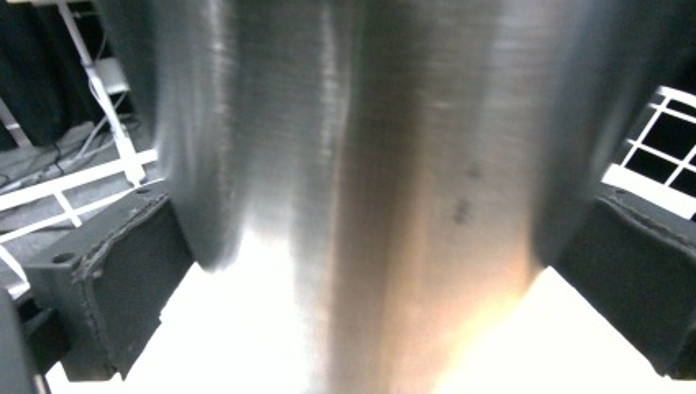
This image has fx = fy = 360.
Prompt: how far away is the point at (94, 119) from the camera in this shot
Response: I'd estimate 170.0 cm.

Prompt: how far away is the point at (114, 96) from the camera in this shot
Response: I'd estimate 161.9 cm.

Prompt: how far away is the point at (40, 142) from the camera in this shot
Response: I'd estimate 163.0 cm.

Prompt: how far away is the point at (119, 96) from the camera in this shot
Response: I'd estimate 163.8 cm.

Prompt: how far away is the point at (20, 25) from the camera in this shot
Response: I'd estimate 136.6 cm.

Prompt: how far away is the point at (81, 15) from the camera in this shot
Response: I'd estimate 140.4 cm.

